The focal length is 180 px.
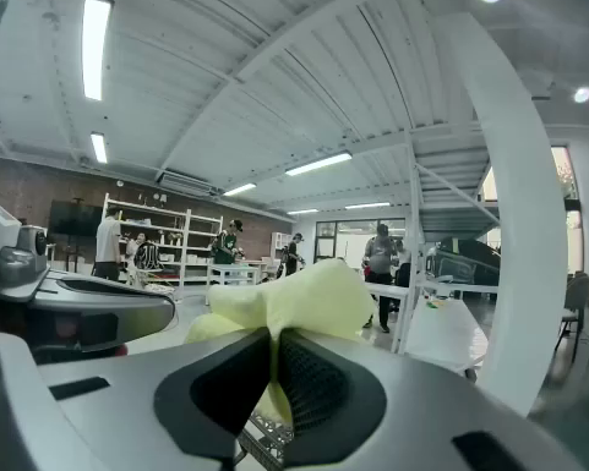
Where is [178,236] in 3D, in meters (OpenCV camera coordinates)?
(-2.957, 0.025, 4.174)

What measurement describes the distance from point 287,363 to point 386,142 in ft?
10.10

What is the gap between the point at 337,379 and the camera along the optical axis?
0.212 ft

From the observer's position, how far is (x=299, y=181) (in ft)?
14.79

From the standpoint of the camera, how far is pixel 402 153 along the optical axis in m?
2.92

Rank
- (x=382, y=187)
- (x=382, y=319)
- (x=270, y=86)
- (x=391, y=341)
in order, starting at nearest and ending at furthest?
(x=270, y=86) → (x=391, y=341) → (x=382, y=319) → (x=382, y=187)

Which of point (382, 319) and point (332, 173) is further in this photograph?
point (332, 173)

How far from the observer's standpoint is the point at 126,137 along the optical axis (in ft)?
7.43

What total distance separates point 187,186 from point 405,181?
5272 mm

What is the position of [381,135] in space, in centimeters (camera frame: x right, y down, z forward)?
(133.0, -150.5, 249.1)

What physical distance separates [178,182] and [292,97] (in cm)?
337.7

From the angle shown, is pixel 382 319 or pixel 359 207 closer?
pixel 382 319

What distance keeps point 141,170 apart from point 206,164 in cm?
168.7

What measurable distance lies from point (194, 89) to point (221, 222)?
12.243 feet

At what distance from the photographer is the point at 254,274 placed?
3.48m

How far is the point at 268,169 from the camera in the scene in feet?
12.72

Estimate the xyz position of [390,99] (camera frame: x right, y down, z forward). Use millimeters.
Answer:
(1166, -1609, 1810)

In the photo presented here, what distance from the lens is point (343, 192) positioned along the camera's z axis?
4994 mm

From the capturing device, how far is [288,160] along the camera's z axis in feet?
11.41

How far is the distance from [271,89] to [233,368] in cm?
249.5

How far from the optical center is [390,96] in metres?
1.76

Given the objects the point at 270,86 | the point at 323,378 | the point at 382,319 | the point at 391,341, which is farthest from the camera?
the point at 382,319

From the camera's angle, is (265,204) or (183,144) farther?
(265,204)
